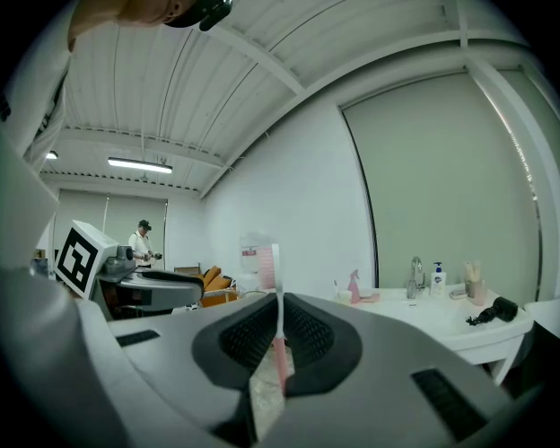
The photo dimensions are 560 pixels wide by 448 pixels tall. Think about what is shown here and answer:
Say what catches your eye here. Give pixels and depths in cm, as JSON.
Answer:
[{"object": "pink spray bottle", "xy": [353, 285], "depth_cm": 74.1}]

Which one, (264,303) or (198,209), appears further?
(198,209)

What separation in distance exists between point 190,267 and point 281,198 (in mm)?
3692

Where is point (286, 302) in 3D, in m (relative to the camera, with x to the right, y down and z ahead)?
(0.005, 0.057, 0.091)

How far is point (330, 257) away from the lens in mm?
1019

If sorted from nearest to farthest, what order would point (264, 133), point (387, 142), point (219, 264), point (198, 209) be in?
point (387, 142) → point (264, 133) → point (219, 264) → point (198, 209)

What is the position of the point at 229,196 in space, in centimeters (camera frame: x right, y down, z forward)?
(-100.2, -55.2, 255.7)

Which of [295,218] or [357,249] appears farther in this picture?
[295,218]

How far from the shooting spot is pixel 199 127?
1677 millimetres

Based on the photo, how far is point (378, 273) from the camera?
85.3cm

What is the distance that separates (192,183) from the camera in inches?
135.43

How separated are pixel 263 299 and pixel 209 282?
3052 mm

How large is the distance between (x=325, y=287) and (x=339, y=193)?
76.9 cm

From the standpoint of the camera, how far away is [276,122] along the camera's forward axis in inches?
65.20

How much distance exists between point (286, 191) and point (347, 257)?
0.885 m

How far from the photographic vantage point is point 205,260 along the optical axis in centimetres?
363.5

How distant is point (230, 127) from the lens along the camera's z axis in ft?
5.843

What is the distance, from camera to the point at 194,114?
141.9 cm
